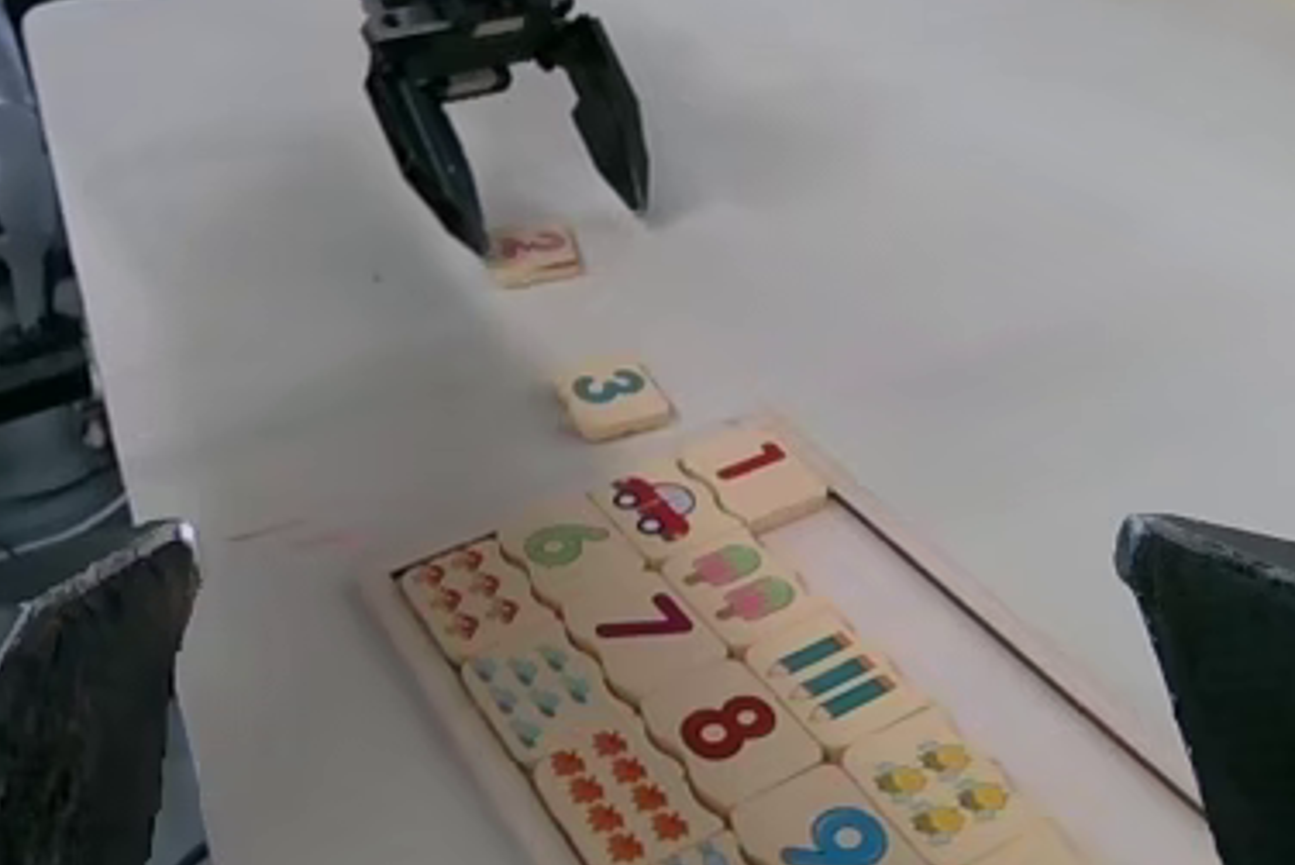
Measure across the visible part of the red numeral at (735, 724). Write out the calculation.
Real size ≈ 1.9 cm
Opposite edges: (691, 747), (768, 708)
Size in the image = √((768 − 691)² + (747 − 708)²) = 86 px
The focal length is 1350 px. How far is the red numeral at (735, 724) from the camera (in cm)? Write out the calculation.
Distance = focal length × real size ÷ size in the image = 1350 × 1.9 ÷ 86 = 29.8 cm
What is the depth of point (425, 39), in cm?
46.3
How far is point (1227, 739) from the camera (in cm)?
8.9
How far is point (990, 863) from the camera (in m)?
0.26
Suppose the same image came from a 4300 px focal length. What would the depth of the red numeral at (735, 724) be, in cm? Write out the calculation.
Distance = focal length × real size ÷ size in the image = 4300 × 1.9 ÷ 86 = 95.0 cm
